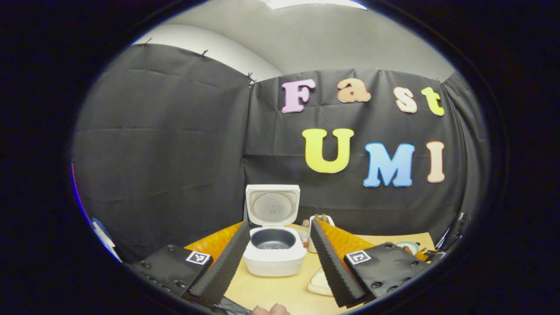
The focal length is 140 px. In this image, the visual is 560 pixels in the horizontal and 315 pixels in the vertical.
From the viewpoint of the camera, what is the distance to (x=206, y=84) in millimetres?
868

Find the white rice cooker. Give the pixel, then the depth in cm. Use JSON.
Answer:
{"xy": [274, 257], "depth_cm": 40.2}

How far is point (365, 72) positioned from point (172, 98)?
1.477 m

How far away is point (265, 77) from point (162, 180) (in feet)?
9.032

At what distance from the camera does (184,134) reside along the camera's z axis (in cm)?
77.7

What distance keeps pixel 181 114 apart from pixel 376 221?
1.624 metres

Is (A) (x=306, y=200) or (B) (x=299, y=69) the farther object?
(B) (x=299, y=69)

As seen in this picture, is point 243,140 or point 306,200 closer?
point 306,200

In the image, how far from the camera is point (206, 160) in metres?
0.936

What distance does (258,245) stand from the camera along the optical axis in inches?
25.16

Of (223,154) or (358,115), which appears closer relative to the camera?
(358,115)

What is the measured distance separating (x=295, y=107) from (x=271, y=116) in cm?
23.5

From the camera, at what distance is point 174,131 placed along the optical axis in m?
0.704

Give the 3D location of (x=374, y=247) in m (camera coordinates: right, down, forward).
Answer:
(0.067, 0.071, 0.063)

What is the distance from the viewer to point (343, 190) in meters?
0.892

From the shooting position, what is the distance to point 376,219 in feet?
2.467

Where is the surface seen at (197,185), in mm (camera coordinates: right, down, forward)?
(-597, 206, 862)

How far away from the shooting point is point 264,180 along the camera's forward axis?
46.75 inches
